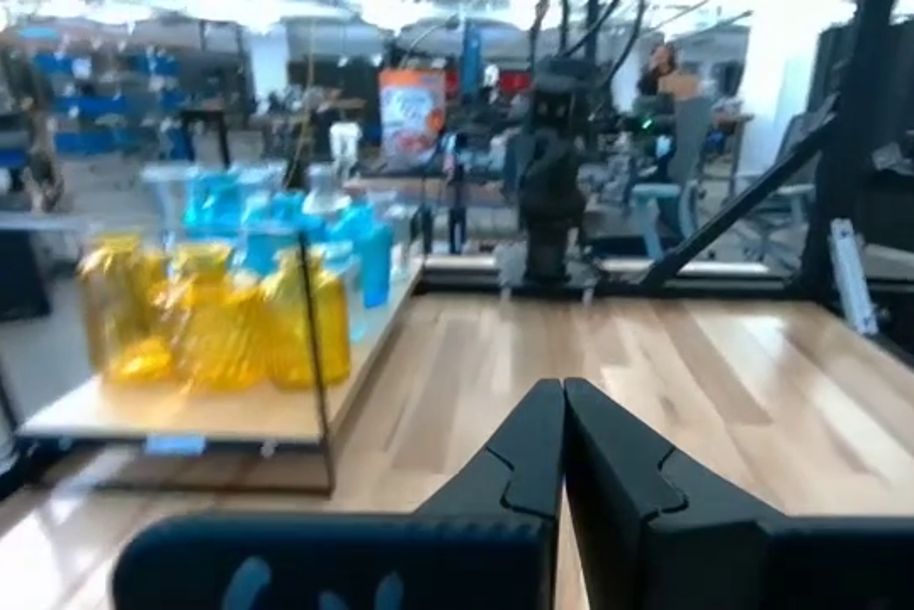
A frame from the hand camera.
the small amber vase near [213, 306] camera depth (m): 0.386
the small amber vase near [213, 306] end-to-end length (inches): 4.2
